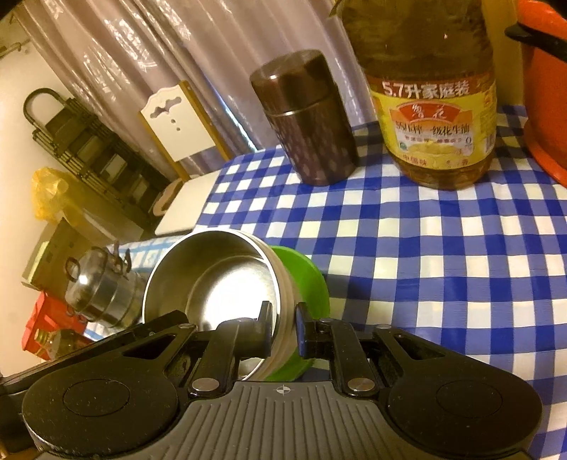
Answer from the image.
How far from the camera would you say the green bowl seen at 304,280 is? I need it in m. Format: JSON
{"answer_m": 0.242}
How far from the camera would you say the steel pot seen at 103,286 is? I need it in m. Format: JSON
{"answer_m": 0.729}
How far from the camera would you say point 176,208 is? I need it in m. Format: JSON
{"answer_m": 1.297}
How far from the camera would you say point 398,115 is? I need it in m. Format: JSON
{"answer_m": 0.248}
